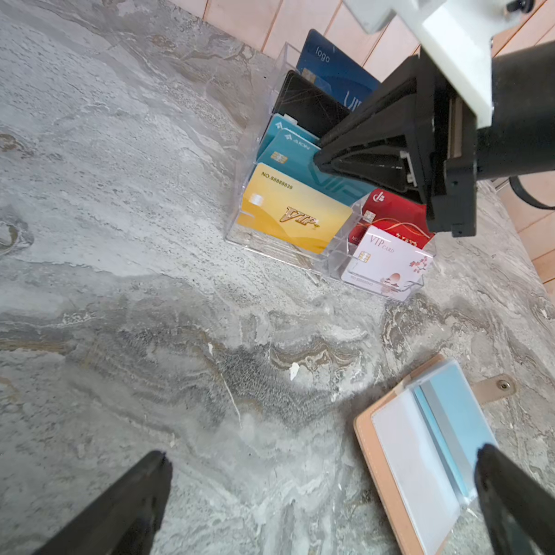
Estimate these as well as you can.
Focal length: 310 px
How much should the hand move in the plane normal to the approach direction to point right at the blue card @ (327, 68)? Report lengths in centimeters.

right: 0.9 centimeters; up: 12.0 centimeters

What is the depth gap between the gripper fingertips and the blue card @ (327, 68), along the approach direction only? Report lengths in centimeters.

21.9 centimeters

